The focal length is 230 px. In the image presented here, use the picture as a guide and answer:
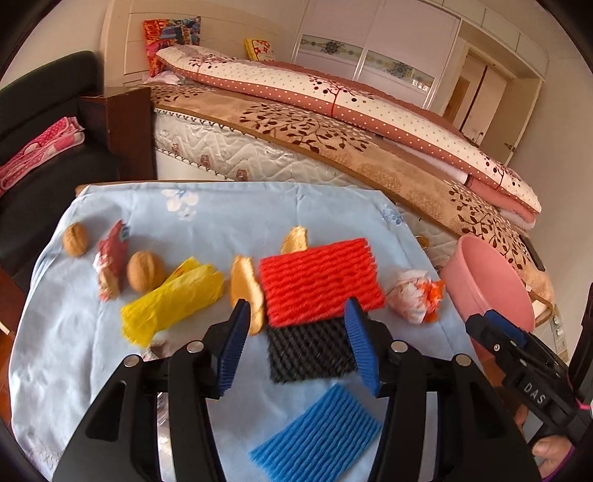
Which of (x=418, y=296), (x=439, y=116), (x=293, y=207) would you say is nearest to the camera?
(x=418, y=296)

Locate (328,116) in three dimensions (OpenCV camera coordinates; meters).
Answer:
(0.099, -0.413, 0.652)

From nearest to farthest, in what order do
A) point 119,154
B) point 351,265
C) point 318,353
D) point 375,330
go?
point 375,330, point 318,353, point 351,265, point 119,154

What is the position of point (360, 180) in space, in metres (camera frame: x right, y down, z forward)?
(0.142, -0.144, 0.488)

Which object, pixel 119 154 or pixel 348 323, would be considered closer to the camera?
pixel 348 323

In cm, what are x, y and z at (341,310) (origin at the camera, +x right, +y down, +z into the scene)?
(3.1, 4.7, 15.5)

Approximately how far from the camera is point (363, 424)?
12.3cm

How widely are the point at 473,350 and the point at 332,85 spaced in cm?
77.9

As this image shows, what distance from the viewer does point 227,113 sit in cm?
54.2

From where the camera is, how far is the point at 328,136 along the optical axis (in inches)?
20.73

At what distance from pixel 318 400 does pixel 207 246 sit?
0.568ft

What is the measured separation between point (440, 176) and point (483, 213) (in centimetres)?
17.1

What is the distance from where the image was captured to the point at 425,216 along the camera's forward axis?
0.470 metres

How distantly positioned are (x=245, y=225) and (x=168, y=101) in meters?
0.707

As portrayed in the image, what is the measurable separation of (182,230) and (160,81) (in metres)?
1.116

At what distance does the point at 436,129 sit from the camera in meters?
0.542

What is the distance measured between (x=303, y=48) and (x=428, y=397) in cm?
312.7

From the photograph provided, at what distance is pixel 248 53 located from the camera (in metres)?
1.350

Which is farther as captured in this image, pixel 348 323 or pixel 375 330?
pixel 348 323

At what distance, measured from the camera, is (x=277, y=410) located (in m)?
0.130

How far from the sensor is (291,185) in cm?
30.6

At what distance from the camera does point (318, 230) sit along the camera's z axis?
0.908 ft

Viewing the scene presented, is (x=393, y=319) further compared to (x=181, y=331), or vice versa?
(x=393, y=319)
